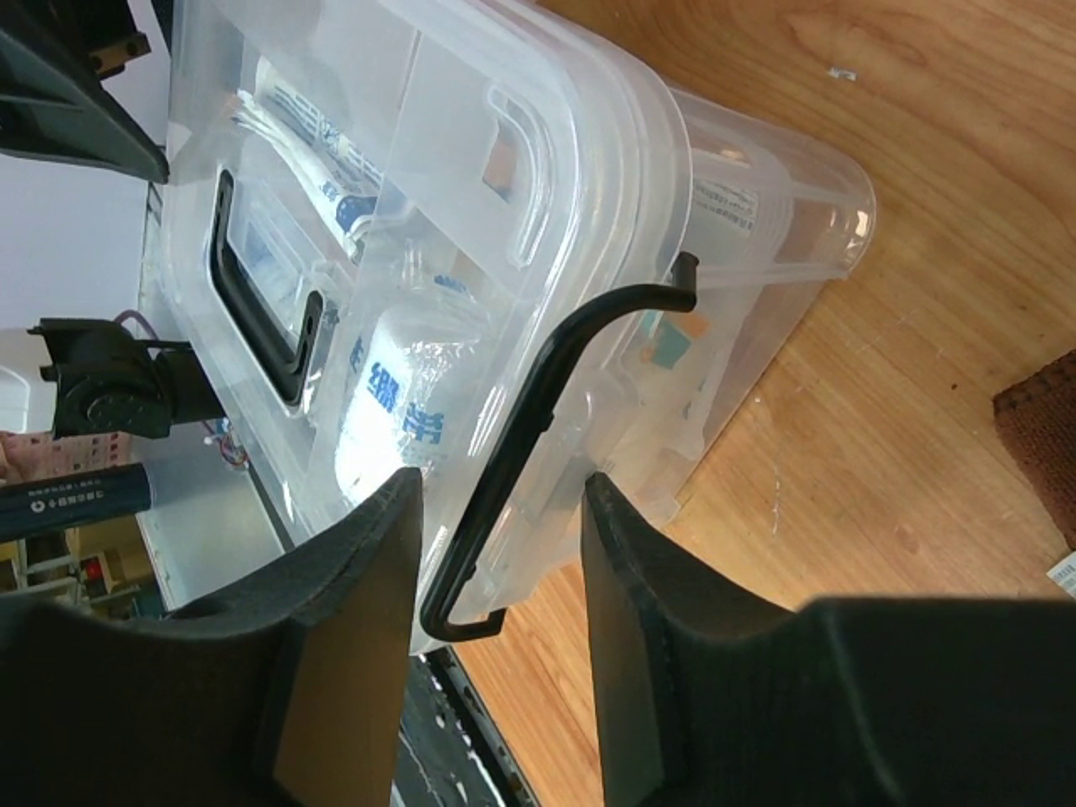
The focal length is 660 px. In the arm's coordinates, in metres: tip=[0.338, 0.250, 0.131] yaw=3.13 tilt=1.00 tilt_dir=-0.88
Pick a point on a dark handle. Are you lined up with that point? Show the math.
Dark handle: at (562, 352)
Where the gripper would land if lowered vertically: (504, 485)
Gap right in the image ≈ 0.030 m
Gap up in the image ≈ 0.033 m
Image right, in the arm's axes = (cos(yaw), sin(yaw)) = (cos(3.13), sin(3.13)) = (-1.000, 0.012)
Image up, in the arm's axes = (-sin(yaw), cos(yaw)) = (-0.012, -1.000)
Move = gap right × image right + gap up × image up = 0.030 × (-1.000, 0.012) + 0.033 × (-0.012, -1.000) = (-0.030, -0.033) m
New position = tip + move = (0.338, 0.250) + (-0.030, -0.033) = (0.308, 0.217) m
Distance to move = √((-0.030)² + (-0.033)²) = 0.045 m
Lined up (within 0.02 m)? 0.045 ≥ 0.02, so no
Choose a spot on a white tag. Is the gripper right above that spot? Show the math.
White tag: at (1063, 572)
Where the gripper would land if lowered vertically: (504, 485)
Gap right in the image ≈ 0.091 m
Gap up in the image ≈ -0.028 m
Image right, in the arm's axes = (cos(yaw), sin(yaw)) = (cos(3.13), sin(3.13)) = (-1.000, 0.012)
Image up, in the arm's axes = (-sin(yaw), cos(yaw)) = (-0.012, -1.000)
Move = gap right × image right + gap up × image up = 0.091 × (-1.000, 0.012) + (-0.028) × (-0.012, -1.000) = (-0.091, 0.029) m
New position = tip + move = (0.338, 0.250) + (-0.091, 0.029) = (0.247, 0.279) m
Distance to move = √((-0.091)² + 0.029²) = 0.096 m
Lined up (within 0.02 m)? 0.096 ≥ 0.02, so no
